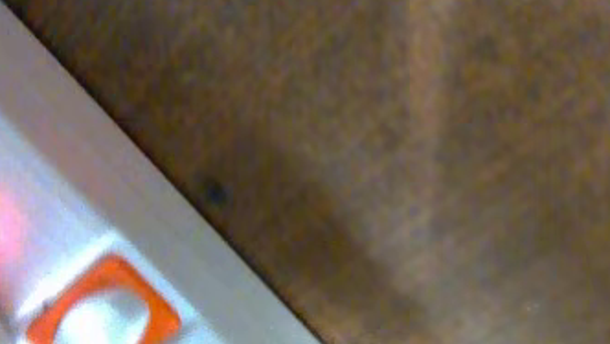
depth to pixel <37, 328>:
10.0 cm
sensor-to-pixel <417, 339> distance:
10.6 cm
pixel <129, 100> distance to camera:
11.0 cm
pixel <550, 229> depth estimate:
9.0 cm
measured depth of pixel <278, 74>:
9.9 cm
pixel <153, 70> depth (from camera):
10.6 cm
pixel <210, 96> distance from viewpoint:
10.4 cm
